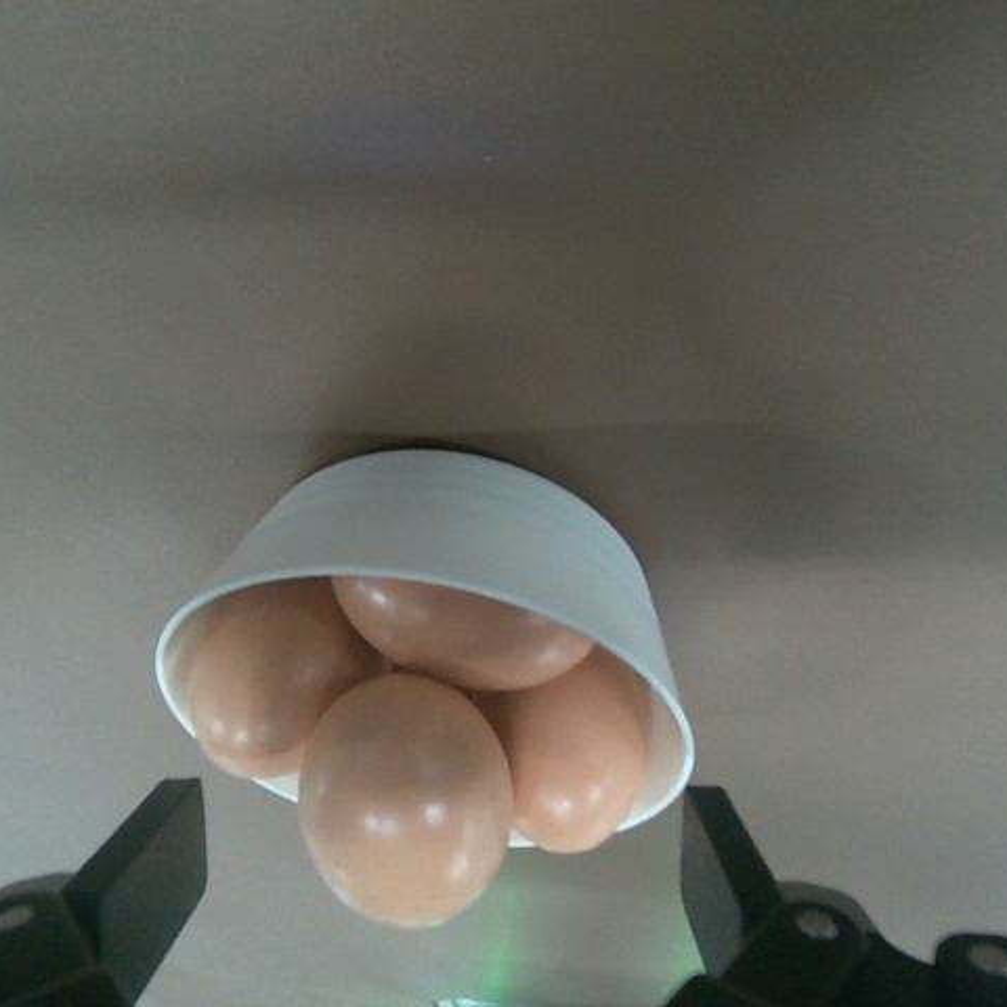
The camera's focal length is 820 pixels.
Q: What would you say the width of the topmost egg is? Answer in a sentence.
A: To grasp the topmost egg, the gripper must open about 4.3 centimetres.
